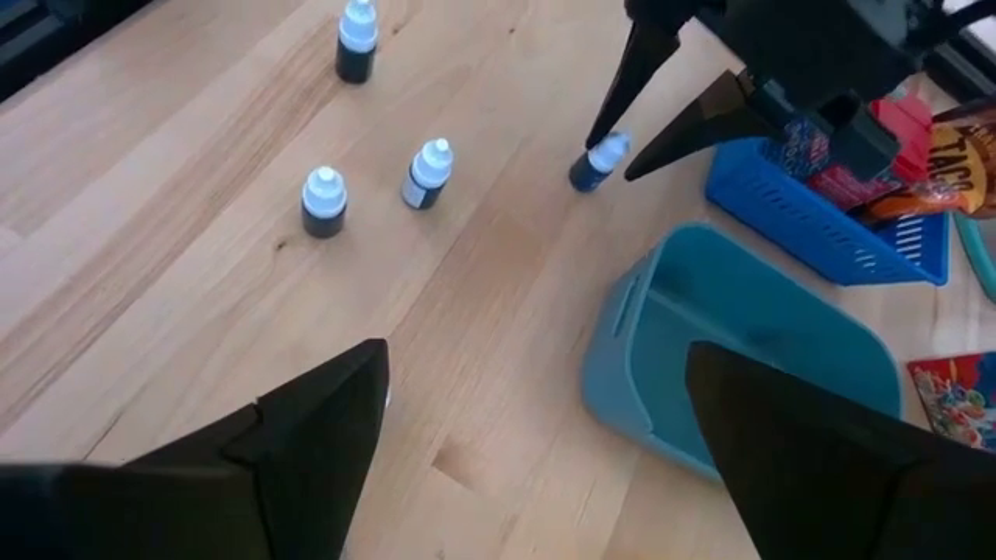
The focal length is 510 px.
Operator: Of the small bottle at <430, 168> or the brown packet at <959, 187>, which one would someone be wrong to call the one on the left in this photo?
Robot: the brown packet
Operator: After a vertical flip of this frame, where would the blue basket at <859, 255> appear: left or right?
Robot: right
Operator: As a diptych made by cutting this image in two, which panel omits the brown packet at <959, 187>, right or left?
Robot: left
